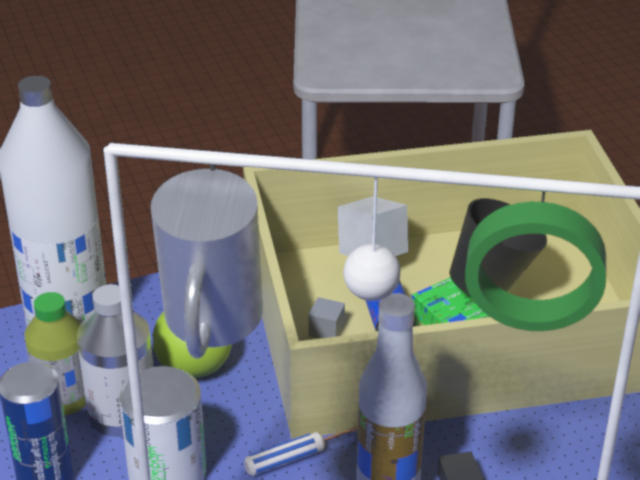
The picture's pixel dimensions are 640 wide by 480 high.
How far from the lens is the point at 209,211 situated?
2.969 ft

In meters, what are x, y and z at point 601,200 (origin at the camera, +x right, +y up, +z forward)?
(0.314, 0.044, 1.554)

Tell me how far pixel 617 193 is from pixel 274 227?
721 mm

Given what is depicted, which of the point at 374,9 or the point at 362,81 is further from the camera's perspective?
the point at 374,9

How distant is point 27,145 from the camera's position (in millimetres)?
1311

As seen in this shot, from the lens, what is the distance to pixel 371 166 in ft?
3.00

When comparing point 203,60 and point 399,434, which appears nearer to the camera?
point 399,434

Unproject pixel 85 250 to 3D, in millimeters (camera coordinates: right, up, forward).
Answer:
(-234, -10, 1389)

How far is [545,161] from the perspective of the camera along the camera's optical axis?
1.59m

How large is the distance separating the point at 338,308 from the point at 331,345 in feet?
0.57

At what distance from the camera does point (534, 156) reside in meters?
1.58

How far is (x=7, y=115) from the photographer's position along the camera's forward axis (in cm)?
339.1

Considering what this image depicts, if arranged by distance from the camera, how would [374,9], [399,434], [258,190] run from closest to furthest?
[399,434] < [258,190] < [374,9]

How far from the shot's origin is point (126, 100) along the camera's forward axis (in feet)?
11.31

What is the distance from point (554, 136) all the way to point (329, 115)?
1.84 m

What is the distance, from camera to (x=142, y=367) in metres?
1.33

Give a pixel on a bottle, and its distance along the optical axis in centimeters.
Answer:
[51, 203], 133.4 centimeters

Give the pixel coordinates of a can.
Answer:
(166, 425)

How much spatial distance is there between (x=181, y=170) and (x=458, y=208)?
167.6 centimetres
